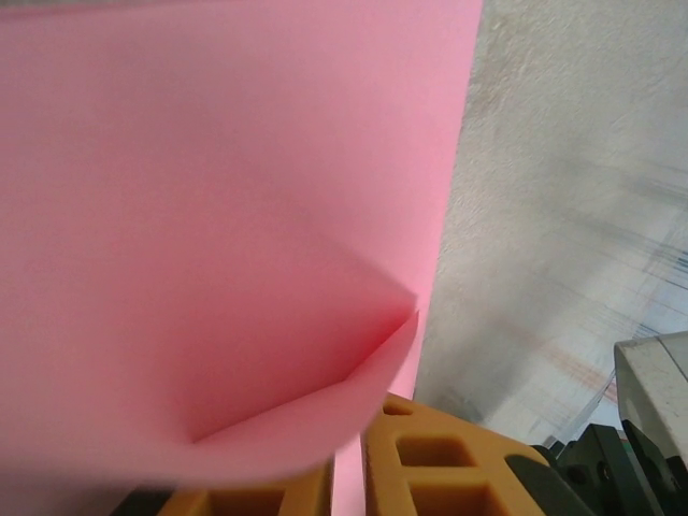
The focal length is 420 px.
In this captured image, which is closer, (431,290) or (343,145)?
(343,145)

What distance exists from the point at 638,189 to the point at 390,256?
0.588 ft

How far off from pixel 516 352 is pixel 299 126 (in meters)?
0.161

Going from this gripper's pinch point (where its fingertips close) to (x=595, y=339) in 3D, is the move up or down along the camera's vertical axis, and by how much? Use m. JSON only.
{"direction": "down", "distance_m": 0.032}

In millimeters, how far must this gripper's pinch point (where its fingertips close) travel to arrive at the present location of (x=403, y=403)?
17

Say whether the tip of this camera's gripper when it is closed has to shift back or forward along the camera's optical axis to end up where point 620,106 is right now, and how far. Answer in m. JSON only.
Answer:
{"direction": "forward", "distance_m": 0.041}

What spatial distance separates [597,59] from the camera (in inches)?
4.24

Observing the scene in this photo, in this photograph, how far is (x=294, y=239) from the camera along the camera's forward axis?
0.232 feet

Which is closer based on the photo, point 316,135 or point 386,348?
point 316,135

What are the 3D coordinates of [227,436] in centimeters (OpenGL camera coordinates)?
(-1.9, -3.1, -7.1)

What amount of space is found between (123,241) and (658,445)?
14.2 centimetres

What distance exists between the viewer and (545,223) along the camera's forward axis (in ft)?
0.445

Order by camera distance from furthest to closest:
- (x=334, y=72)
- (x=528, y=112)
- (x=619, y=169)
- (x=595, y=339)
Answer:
(x=595, y=339) → (x=619, y=169) → (x=528, y=112) → (x=334, y=72)

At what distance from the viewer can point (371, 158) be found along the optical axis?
0.244 feet

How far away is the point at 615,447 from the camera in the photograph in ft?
0.475

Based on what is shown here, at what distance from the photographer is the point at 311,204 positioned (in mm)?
70

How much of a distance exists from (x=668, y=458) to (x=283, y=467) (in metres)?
0.110

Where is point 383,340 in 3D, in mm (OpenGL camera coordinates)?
(10, -20, -99)

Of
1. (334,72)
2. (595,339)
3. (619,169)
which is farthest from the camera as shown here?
(595,339)

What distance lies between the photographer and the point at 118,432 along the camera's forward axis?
0.061 meters

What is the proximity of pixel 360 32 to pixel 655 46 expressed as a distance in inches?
4.90

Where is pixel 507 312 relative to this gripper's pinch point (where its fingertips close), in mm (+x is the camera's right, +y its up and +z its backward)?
(60, 14, -57)

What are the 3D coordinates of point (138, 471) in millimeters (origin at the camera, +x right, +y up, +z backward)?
(-32, -34, -65)

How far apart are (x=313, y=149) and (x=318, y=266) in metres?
0.022

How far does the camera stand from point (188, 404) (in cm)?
6.8

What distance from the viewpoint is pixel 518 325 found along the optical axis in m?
0.167

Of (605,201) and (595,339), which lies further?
(595,339)
